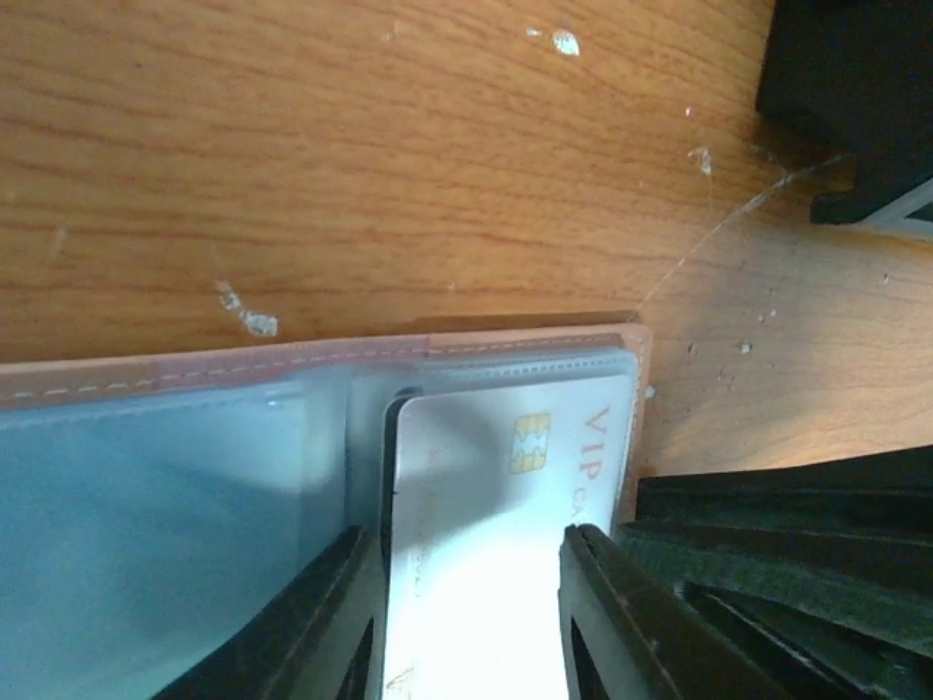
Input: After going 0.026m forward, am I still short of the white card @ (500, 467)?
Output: Nope
